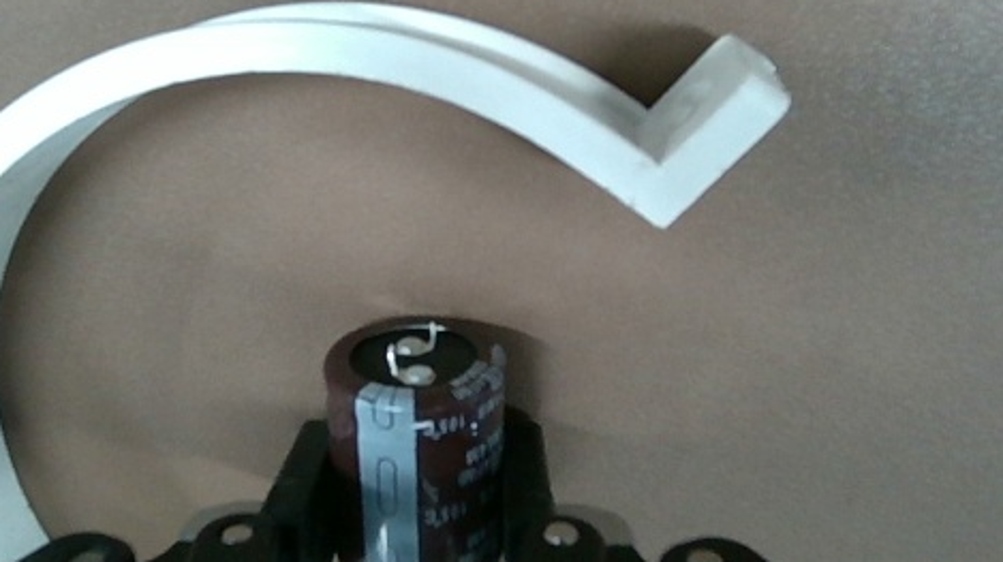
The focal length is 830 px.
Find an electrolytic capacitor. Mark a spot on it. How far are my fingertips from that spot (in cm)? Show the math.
Where the fingertips would meet: pixel (418, 499), depth ≈ 16.4 cm
Electrolytic capacitor: pixel (413, 392), depth ≈ 12.9 cm
Ahead = object depth - fingertip depth = 12.9 - 16.4 = -3.5 cm
Right of the fingertips ≈ 0.1 cm
Down from the fingertips ≈ -3.0 cm
Distance = sqrt(ahead^2 + right^2 + down^2) = sqrt((-3.5)^2 + 0.1^2 + (-3.0)^2) = 4.6 cm
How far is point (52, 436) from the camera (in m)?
0.17
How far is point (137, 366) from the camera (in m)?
0.16
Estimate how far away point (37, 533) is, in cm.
17.4
